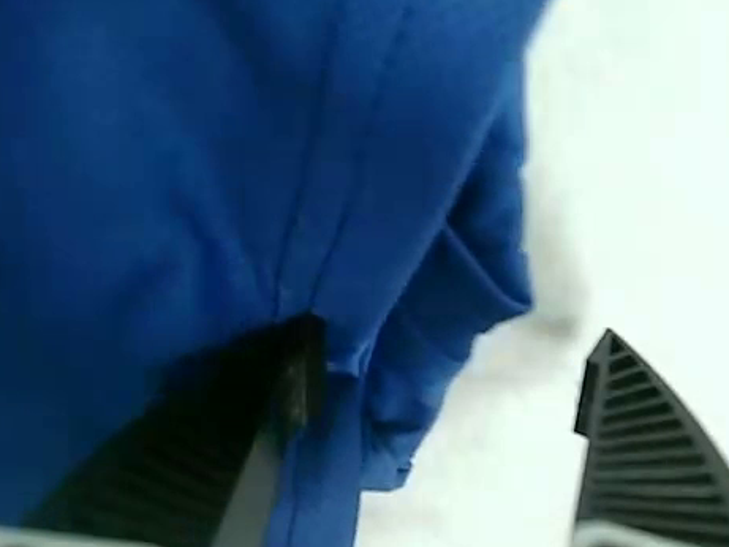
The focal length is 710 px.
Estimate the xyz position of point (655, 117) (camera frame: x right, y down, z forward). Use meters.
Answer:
(0.044, -0.024, 0.107)

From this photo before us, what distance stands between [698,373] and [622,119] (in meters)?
0.051

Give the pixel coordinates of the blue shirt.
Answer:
(127, 128)

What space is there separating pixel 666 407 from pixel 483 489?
0.171 feet

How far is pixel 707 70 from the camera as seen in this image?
0.104 m

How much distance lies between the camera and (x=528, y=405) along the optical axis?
134 millimetres

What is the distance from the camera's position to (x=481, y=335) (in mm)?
127

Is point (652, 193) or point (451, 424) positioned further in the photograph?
point (451, 424)

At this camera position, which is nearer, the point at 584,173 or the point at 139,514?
the point at 139,514

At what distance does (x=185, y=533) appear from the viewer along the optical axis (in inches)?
3.28

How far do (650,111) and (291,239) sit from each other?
0.191 feet

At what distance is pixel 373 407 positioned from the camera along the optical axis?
12.6 centimetres

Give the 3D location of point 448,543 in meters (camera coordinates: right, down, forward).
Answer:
(0.018, 0.056, 0.152)

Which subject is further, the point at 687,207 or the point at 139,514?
the point at 687,207

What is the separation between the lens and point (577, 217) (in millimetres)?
116

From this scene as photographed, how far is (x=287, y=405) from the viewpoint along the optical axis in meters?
0.115

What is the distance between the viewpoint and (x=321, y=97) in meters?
0.099

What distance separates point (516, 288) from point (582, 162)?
23 mm
